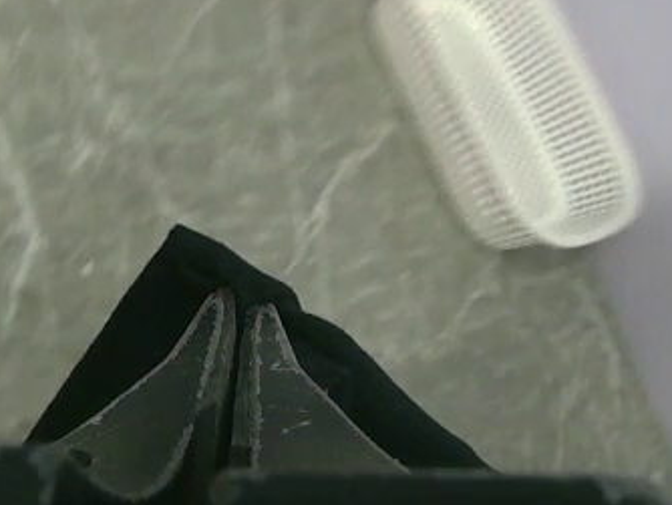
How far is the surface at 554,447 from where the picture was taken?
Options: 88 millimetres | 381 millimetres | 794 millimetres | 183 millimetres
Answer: 794 millimetres
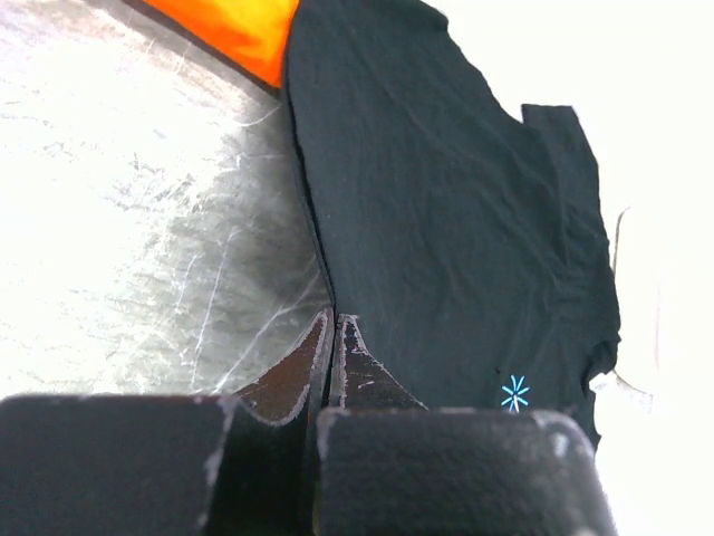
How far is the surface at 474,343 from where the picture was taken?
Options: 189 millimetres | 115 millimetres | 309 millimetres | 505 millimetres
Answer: 505 millimetres
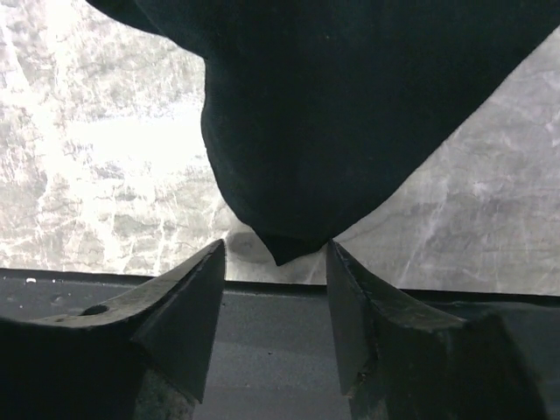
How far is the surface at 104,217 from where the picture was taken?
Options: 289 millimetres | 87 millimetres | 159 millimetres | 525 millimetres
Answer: 159 millimetres
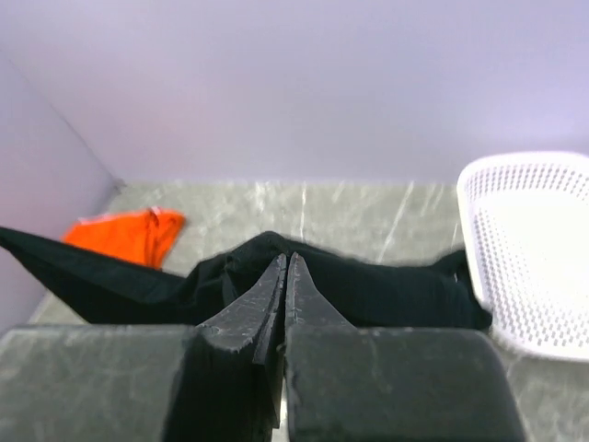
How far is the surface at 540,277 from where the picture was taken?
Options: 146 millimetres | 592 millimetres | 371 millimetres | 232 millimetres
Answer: 592 millimetres
